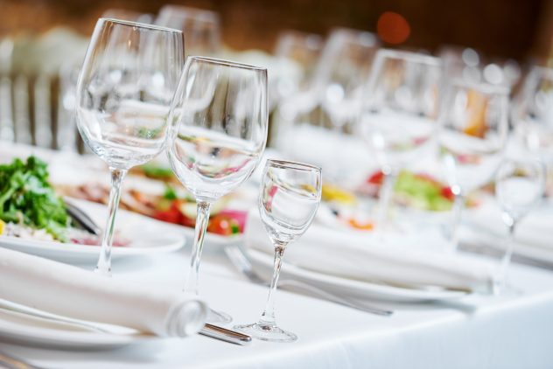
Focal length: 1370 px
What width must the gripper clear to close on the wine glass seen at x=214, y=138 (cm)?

7.3 cm

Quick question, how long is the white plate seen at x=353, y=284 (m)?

0.196 m

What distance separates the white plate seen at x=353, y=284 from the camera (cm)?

123.4 cm

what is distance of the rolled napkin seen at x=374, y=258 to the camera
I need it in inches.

50.3 in

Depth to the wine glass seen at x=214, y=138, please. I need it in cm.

104.7 cm

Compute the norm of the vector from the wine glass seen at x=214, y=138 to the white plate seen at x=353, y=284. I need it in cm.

25.3 cm

